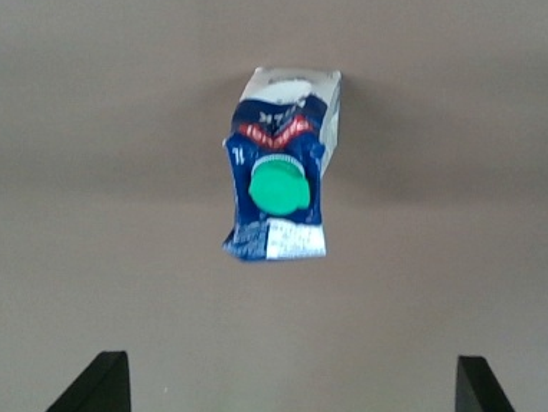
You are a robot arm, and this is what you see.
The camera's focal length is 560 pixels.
By my estimate, the green cap at (279, 190) is 31.7 centimeters from the camera.
The green cap at (279, 190) has a width of 3.3 centimeters.
